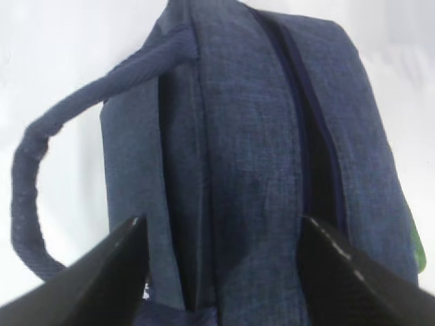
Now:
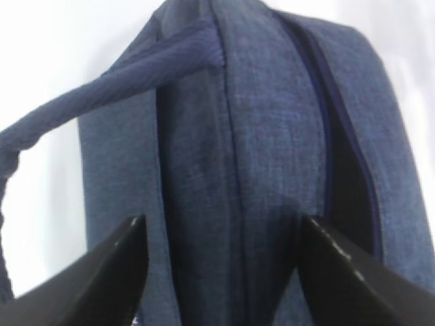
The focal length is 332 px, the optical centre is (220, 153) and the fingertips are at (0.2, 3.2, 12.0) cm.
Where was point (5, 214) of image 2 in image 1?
[39, 189]
